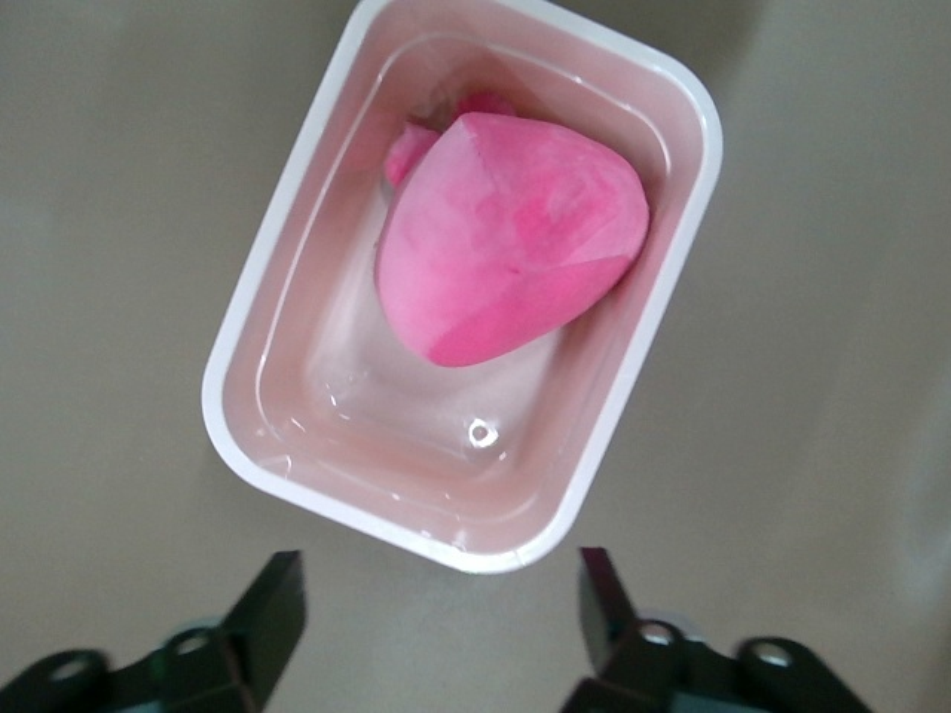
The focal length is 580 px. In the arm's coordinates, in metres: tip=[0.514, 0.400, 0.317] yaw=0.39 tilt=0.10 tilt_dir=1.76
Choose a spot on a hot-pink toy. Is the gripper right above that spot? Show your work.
Hot-pink toy: pixel (516, 222)
Going straight down, the gripper lands at: (455, 425)
Offset right in the image ≈ 0.040 m
Offset up in the image ≈ 0.137 m
Image right, in the arm's axes = (cos(yaw), sin(yaw)) = (cos(0.39), sin(0.39)) = (0.925, 0.380)
Image up, in the arm's axes = (-sin(yaw), cos(yaw)) = (-0.380, 0.925)
Move = offset right × image right + offset up × image up = 0.040 × (0.925, 0.380) + 0.137 × (-0.380, 0.925) = (-0.015, 0.142) m
Goal = tip + move = (0.514, 0.400) + (-0.015, 0.142) = (0.499, 0.542) m
Distance to move = √((-0.015)² + 0.142²) = 0.143 m
Lined up (within 0.02 m)? 0.143 ≥ 0.02, so no
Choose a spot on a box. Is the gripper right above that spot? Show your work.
Box: pixel (464, 467)
Going straight down, the gripper lands at: (455, 425)
Offset right in the image ≈ 0.007 m
Offset up in the image ≈ -0.033 m
Image right, in the arm's axes = (cos(yaw), sin(yaw)) = (cos(0.39), sin(0.39)) = (0.925, 0.380)
Image up, in the arm's axes = (-sin(yaw), cos(yaw)) = (-0.380, 0.925)
Move = offset right × image right + offset up × image up = 0.007 × (0.925, 0.380) + (-0.033) × (-0.380, 0.925) = (0.019, -0.028) m
Goal = tip + move = (0.514, 0.400) + (0.019, -0.028) = (0.533, 0.372) m
Distance to move = √(0.019² + (-0.028)²) = 0.034 m
Lined up (within 0.02 m)? 0.034 ≥ 0.02, so no
